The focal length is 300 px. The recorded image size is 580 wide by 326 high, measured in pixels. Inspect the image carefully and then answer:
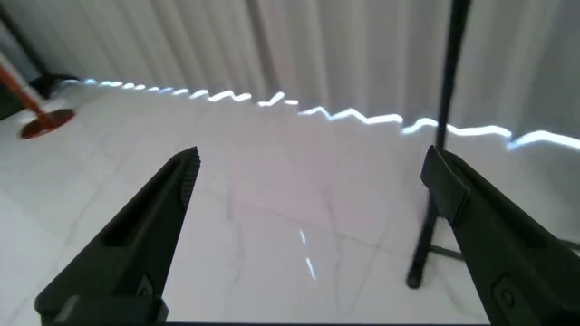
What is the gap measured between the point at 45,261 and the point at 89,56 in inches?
75.73

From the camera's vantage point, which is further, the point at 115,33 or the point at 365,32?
the point at 115,33

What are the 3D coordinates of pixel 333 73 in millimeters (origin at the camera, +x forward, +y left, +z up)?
(1445, -230, 448)

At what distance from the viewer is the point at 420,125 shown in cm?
132.0

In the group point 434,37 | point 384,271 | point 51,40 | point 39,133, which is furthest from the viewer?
point 51,40

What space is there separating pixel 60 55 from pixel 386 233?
307.6 centimetres

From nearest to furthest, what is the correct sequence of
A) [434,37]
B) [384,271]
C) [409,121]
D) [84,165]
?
1. [384,271]
2. [434,37]
3. [409,121]
4. [84,165]

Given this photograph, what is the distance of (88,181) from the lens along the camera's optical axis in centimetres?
147.7

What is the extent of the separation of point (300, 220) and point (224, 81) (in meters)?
1.173

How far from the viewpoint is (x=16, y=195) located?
4.879 feet

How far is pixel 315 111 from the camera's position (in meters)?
1.548

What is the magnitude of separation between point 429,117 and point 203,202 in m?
1.070

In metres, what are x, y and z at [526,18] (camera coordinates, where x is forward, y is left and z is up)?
(0.948, -0.789, 0.480)

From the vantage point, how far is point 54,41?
245.3 centimetres

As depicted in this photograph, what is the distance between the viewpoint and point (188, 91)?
205.5cm

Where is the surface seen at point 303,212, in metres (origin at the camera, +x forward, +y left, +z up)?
(1.069, -0.061, -0.173)

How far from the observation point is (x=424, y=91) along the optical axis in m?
1.300

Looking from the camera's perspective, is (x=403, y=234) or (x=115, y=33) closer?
(x=403, y=234)

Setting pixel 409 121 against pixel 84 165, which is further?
pixel 84 165

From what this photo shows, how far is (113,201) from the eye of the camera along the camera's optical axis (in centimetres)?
130.1

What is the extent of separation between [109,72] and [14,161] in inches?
38.53

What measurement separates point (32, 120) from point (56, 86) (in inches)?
26.16

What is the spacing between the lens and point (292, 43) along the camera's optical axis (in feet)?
4.704
